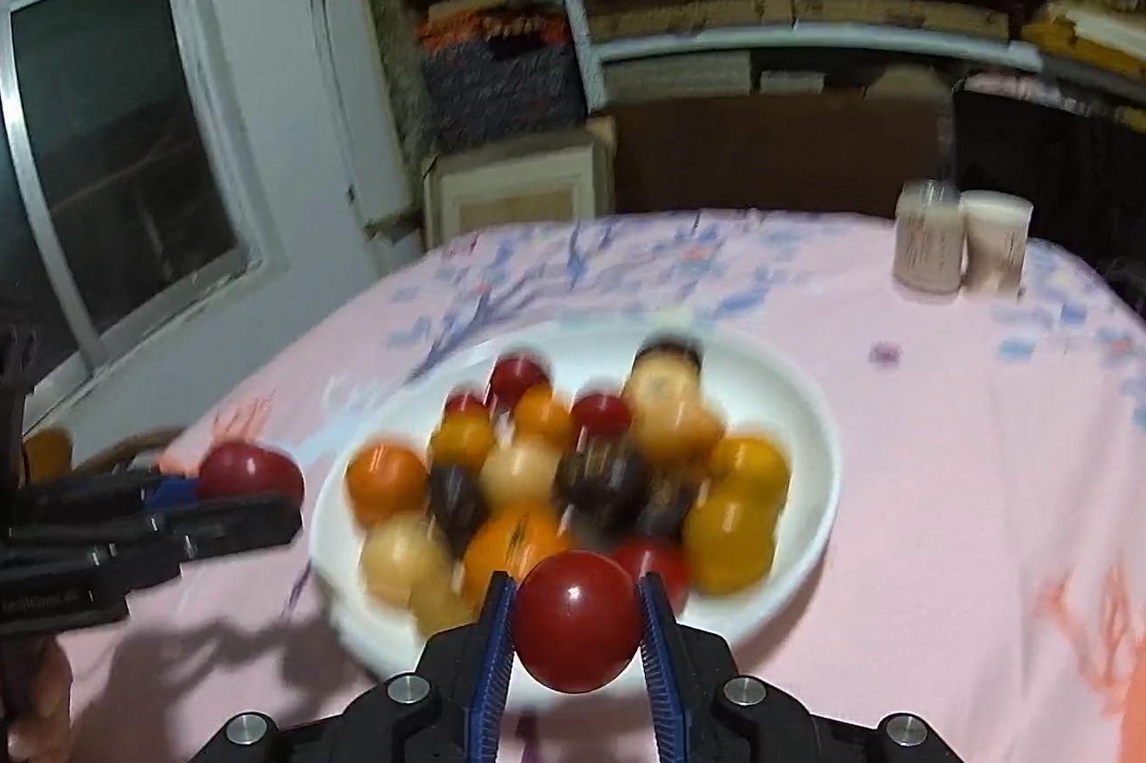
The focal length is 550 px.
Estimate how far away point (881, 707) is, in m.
0.155
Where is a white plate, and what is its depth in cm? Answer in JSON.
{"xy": [759, 393], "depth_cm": 28.1}
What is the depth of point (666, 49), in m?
1.082
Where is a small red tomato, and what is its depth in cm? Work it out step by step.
Position in the image: (641, 556)
Edges: (627, 540), (689, 589)
Size in pixels = sqrt((689 - 627)**2 + (589 - 540)**2) = 79 px
Physical size ~ 3.0 cm
Depth = focal length * physical size / size in pixels = 550 * 3.0 / 79 = 20.9 cm
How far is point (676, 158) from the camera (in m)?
1.219
